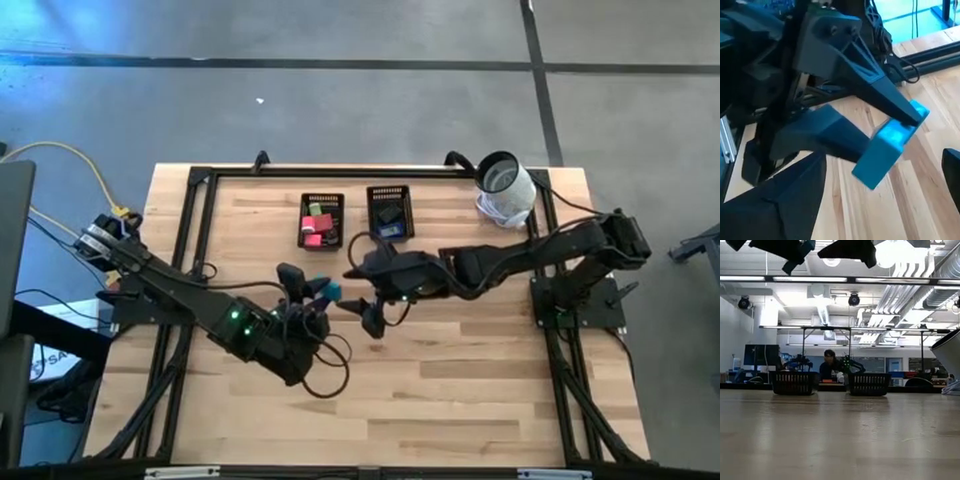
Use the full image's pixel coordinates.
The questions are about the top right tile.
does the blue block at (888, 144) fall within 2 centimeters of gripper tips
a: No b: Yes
b
